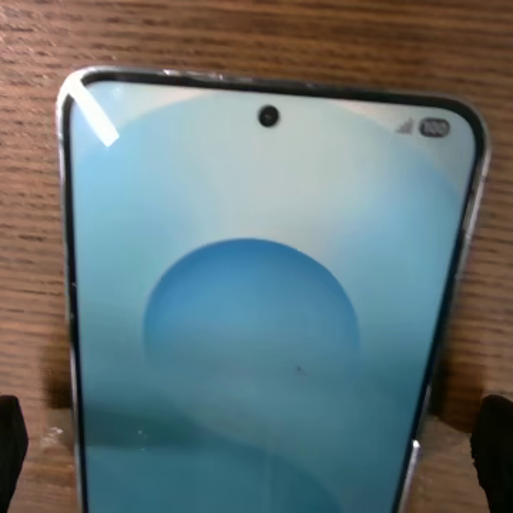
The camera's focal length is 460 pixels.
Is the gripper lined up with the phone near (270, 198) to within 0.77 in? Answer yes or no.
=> No
